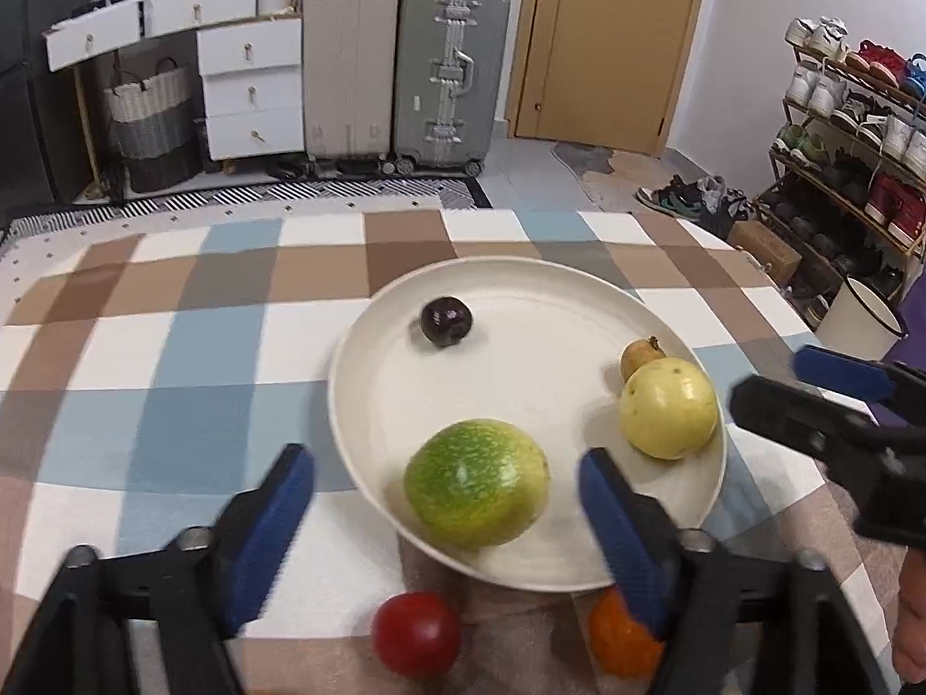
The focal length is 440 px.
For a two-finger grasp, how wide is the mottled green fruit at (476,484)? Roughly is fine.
5 centimeters
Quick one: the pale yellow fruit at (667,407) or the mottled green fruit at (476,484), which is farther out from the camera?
The pale yellow fruit
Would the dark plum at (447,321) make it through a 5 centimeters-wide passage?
Yes
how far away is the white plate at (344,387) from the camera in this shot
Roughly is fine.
19 centimeters
